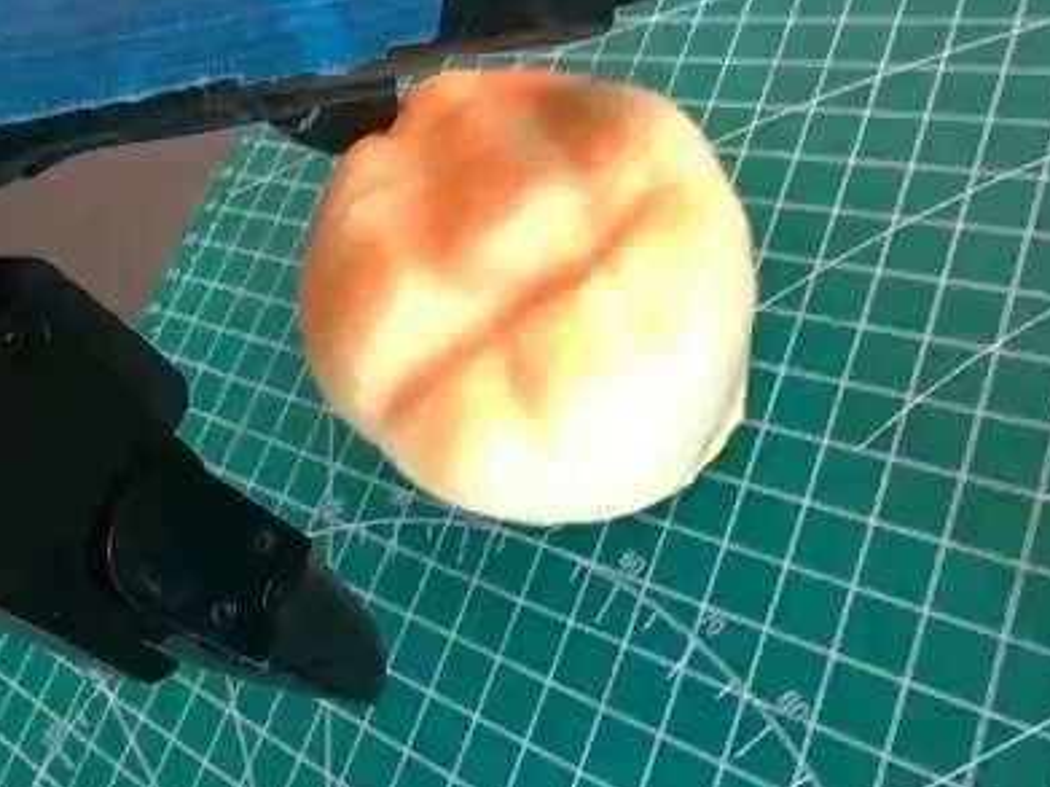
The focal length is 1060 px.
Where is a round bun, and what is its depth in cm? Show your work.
Location: (530, 272)
Edges: (301, 275), (751, 317)
Size in pixels = √((751 − 301)² + (317 − 275)²) = 452 px
Physical size ≈ 6.8 cm
Depth = focal length × physical size / size in pixels = 1060 × 6.8 / 452 = 15.9 cm
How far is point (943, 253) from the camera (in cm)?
16.2
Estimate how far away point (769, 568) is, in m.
0.154
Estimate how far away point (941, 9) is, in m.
0.183
